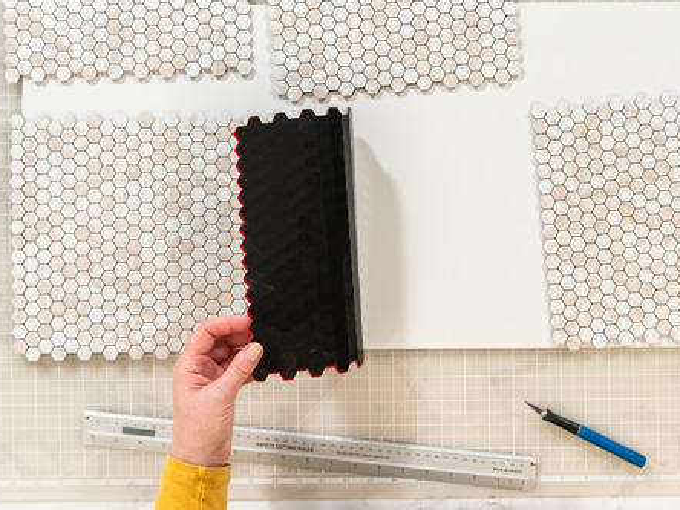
Q: With the gripper opened to 5.2 centimeters, will the black textured tile backing at (299, 241) fit between the fingers?
A: no
Q: longest dimension the black textured tile backing at (299, 241)
Answer in centimeters.
A: 25.3 centimeters
Q: How long is it, the metal ruler? Answer in centimeters.
A: 50.6 centimeters
Q: For the metal ruler, is its width over 2 centimeters?
A: yes
